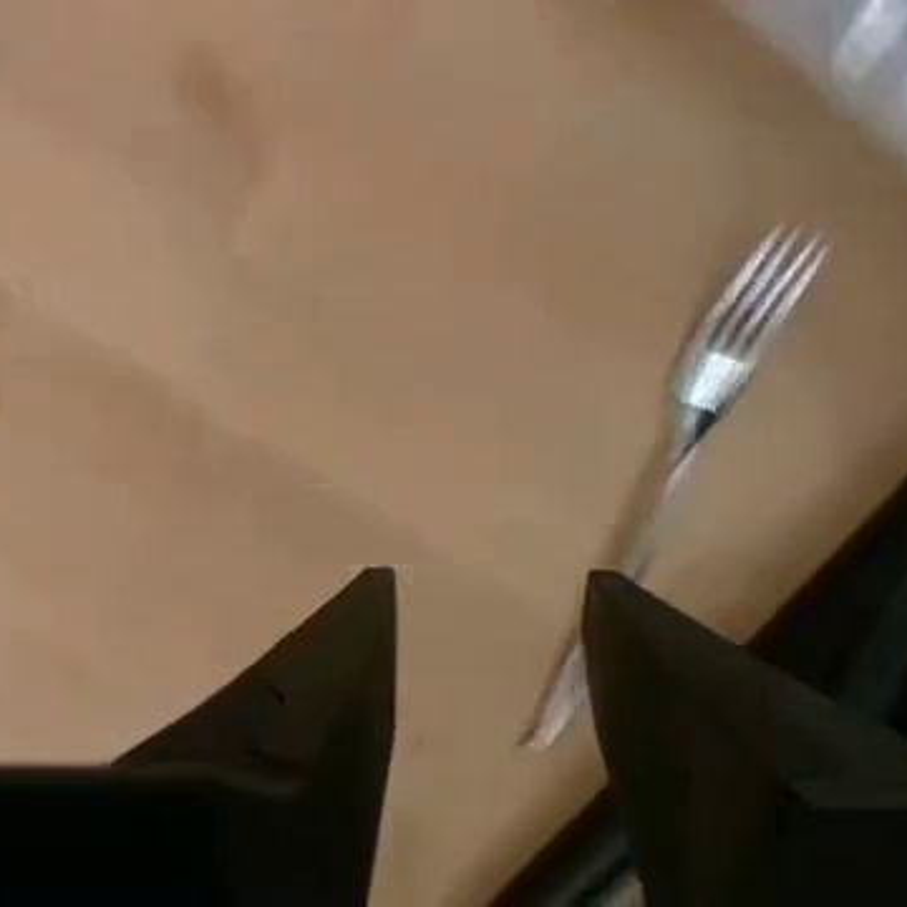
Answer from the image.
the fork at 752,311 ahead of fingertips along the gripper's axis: 13 cm.
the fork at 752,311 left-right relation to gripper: Right.
